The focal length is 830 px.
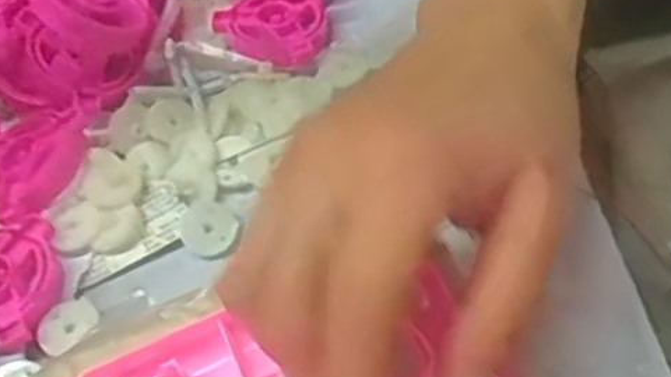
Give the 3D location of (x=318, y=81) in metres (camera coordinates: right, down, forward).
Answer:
(-0.008, -0.050, 0.392)

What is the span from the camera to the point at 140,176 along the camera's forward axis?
37.2cm

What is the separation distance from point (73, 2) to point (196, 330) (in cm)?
16.9

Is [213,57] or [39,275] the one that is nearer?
[39,275]

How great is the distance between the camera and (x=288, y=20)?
410 millimetres

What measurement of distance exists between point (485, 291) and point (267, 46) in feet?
0.712

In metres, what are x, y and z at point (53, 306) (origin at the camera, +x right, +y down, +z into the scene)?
(-0.109, 0.046, 0.344)

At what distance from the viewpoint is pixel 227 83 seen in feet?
1.334

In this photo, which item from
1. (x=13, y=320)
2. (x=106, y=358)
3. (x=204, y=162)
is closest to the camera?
(x=106, y=358)

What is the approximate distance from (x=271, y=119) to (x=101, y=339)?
13.1cm

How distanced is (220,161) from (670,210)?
215mm

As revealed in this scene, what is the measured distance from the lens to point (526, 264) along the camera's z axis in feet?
0.713

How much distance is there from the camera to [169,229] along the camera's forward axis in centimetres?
35.9

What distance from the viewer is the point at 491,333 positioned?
21.6 centimetres

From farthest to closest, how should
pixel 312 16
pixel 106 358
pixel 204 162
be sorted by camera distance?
pixel 312 16, pixel 204 162, pixel 106 358

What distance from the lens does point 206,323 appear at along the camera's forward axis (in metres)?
0.290

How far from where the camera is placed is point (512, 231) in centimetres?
21.7

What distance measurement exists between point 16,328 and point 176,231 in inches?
2.70

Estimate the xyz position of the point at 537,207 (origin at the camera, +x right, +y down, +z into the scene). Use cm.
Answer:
(5.4, 0.5, 21.8)

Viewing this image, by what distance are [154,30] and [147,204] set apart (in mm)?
89

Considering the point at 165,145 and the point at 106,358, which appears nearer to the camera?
the point at 106,358

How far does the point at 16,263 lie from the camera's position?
353mm
